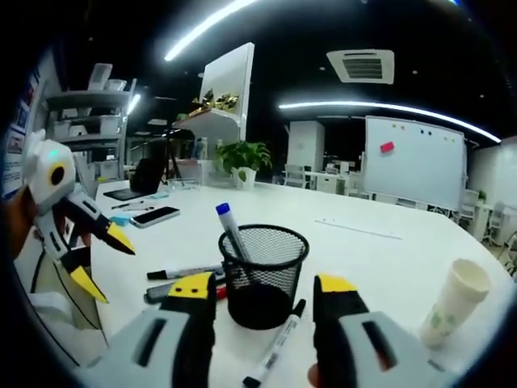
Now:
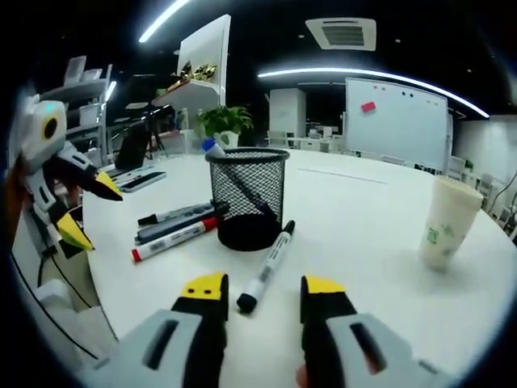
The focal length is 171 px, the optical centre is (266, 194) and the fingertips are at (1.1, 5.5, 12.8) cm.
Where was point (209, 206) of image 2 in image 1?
[221, 271]
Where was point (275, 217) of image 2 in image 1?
[286, 294]
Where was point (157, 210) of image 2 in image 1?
[167, 263]
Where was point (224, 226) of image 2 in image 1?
[235, 298]
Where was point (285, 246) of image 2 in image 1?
[293, 330]
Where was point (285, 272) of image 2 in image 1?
[292, 351]
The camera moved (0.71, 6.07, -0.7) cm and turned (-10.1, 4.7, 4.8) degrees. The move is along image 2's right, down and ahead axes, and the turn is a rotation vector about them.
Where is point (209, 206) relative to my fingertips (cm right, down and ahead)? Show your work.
Same point in image 1: (221, 271)
Lens distortion: too large to triangulate
Estimated depth ≈ 24.7 cm
Right of the camera ≈ -8.5 cm
Down from the camera ≈ 1.9 cm
Offset = (right, down, depth) - fingertips = (-8.5, 1.9, 24.7) - (1.1, 5.5, 12.8) = (-9.6, -3.6, 11.9) cm
If I closed now, would that point be between the fingertips? no
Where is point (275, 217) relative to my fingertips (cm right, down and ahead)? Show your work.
Same point in image 1: (286, 294)
Lens distortion: too large to triangulate
Estimated depth ≈ 17.2 cm
Right of the camera = (x - centre x) · depth / focal length = (275 - 266) · 17.2 / 171 = 0.9 cm
Down from the camera = (y - centre y) · depth / focal length = (217 - 194) · 17.2 / 171 = 2.3 cm
Offset = (right, down, depth) - fingertips = (0.9, 2.3, 17.2) - (1.1, 5.5, 12.8) = (-0.2, -3.2, 4.4) cm
If I closed now, would that point be between the fingertips? no
